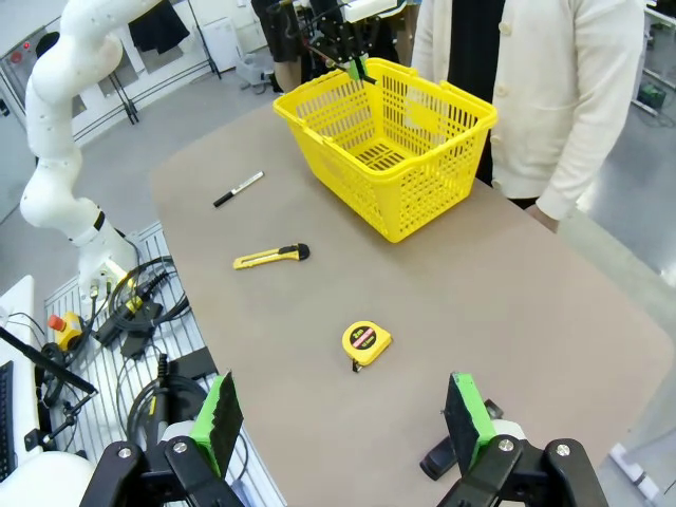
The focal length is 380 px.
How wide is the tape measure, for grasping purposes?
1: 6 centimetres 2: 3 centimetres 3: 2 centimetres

1

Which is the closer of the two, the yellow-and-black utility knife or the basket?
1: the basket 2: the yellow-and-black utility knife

2

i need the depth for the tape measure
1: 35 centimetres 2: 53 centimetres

2

